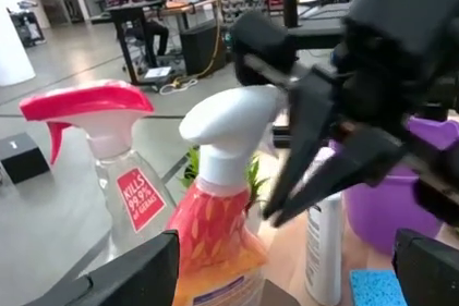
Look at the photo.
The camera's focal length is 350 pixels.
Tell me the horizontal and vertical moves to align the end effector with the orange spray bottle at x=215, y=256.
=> Left by 0.036 metres and down by 0.063 metres
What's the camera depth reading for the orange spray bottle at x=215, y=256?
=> Approximately 0.220 metres
